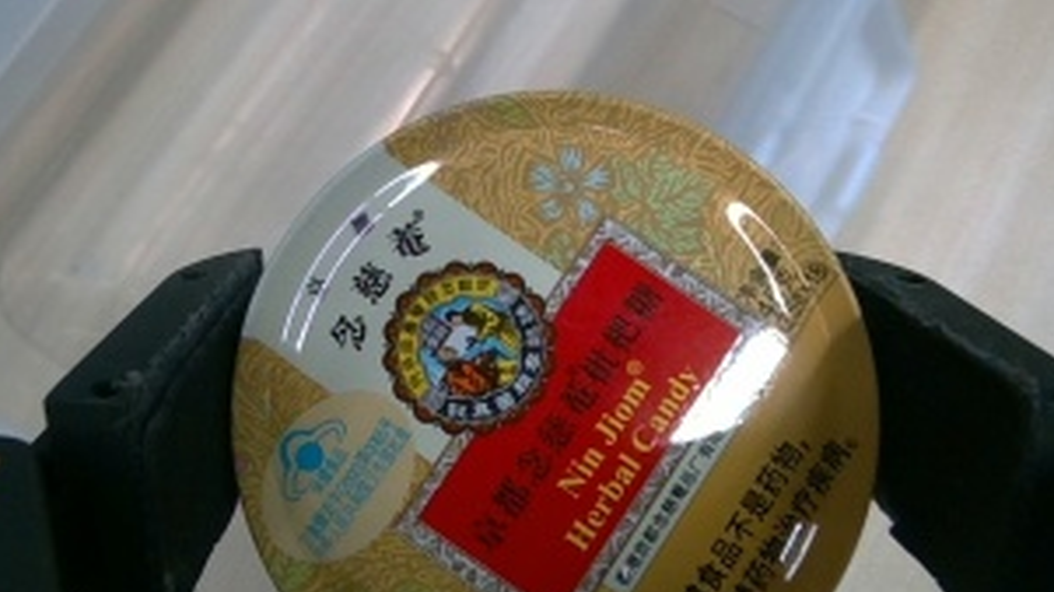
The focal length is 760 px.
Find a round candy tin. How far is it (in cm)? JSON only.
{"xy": [558, 373], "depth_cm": 7.8}
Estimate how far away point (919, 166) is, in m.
0.241
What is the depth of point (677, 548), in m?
0.076
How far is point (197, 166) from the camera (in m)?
0.252
